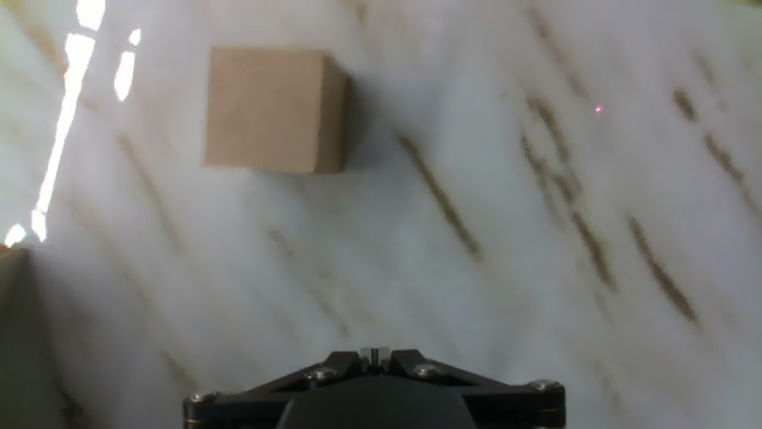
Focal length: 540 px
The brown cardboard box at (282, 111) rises 0.06 m from the work surface.
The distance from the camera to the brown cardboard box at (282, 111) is 0.27 m.
